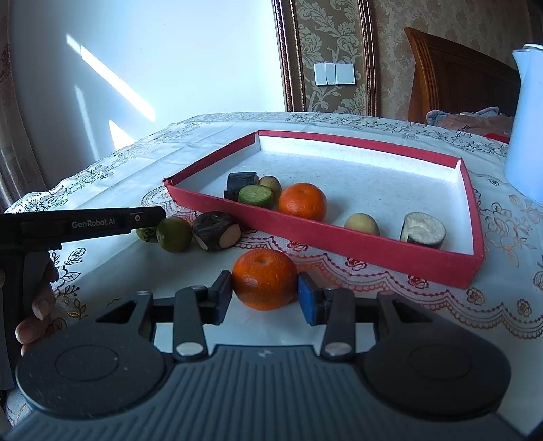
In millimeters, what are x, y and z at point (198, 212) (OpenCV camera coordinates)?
(-74, -3, 279)

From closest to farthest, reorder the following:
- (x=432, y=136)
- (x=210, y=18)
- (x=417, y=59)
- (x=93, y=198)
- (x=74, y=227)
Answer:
(x=74, y=227) → (x=93, y=198) → (x=432, y=136) → (x=210, y=18) → (x=417, y=59)

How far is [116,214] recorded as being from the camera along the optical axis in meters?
0.15

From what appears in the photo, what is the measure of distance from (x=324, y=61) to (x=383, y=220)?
86.6 cm

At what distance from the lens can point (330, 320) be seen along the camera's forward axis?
0.07 meters

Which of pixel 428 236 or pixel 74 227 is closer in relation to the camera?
pixel 74 227

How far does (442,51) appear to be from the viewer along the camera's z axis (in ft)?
2.65

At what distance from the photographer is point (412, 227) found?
0.16m

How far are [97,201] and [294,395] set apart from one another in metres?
0.42

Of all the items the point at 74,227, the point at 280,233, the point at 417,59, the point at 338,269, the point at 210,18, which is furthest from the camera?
the point at 417,59

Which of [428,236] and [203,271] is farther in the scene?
[203,271]

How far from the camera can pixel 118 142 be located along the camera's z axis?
926 mm

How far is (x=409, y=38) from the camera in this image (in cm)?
81.4

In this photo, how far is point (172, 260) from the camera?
0.21 meters

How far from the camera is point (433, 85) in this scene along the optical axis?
2.777 feet

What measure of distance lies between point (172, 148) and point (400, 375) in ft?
1.86

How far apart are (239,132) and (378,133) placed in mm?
297

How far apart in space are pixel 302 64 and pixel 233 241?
2.835 feet

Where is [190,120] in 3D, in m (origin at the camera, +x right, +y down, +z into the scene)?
(-0.247, -0.318, 0.780)

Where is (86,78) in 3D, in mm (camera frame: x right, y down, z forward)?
(-742, -571, 747)

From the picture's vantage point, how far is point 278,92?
0.91 m

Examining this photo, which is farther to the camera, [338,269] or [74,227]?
[338,269]

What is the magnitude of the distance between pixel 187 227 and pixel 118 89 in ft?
3.09
